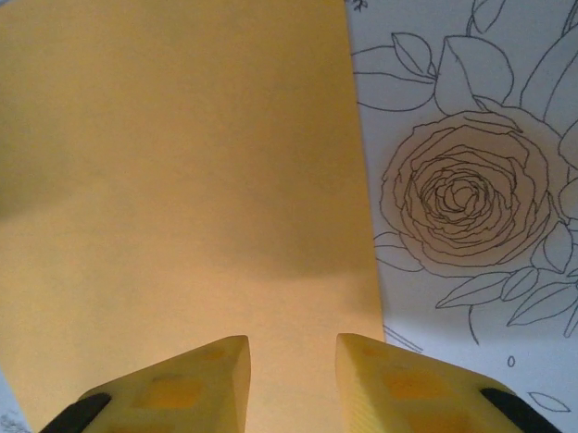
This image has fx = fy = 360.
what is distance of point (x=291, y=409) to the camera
about 0.127 metres
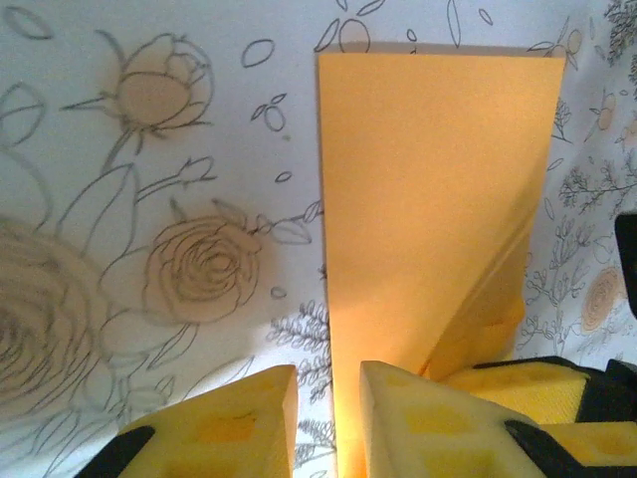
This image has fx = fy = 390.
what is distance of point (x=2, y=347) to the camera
about 0.072 metres
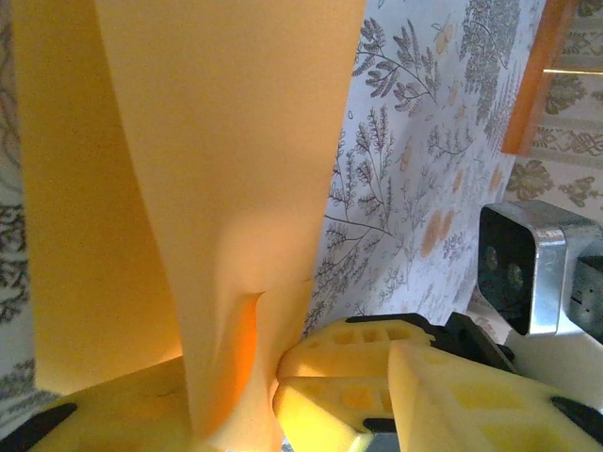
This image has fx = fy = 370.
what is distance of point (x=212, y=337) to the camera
about 0.100 metres
